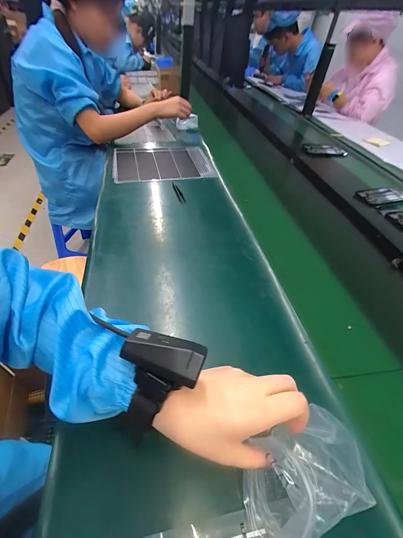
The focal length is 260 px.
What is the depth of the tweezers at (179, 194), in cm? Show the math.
Opposite edges: (173, 182), (183, 204)
Real span across the view ≈ 6.6 cm
Apparent span = √((183 - 173)² + (204 - 182)²) = 24 px
Distance = focal length × real span / apparent span = 260 × 6.6 / 24 = 71.5 cm
